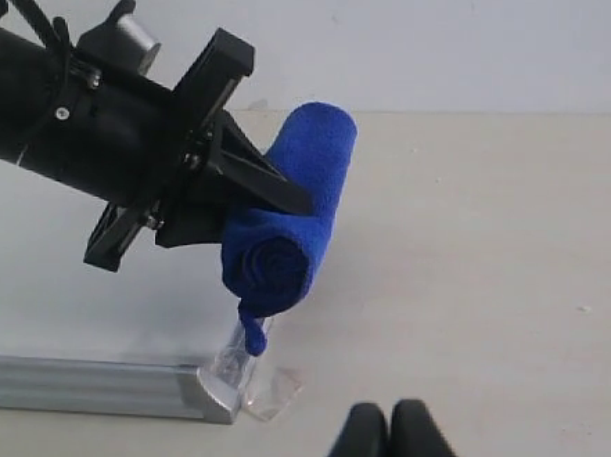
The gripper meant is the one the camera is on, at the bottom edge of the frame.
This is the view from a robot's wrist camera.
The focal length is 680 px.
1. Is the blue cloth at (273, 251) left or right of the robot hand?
left
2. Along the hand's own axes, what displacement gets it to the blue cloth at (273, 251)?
2.1 inches to the left, 1.4 inches down, 8.3 inches forward
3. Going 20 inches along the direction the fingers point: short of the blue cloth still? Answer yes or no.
no
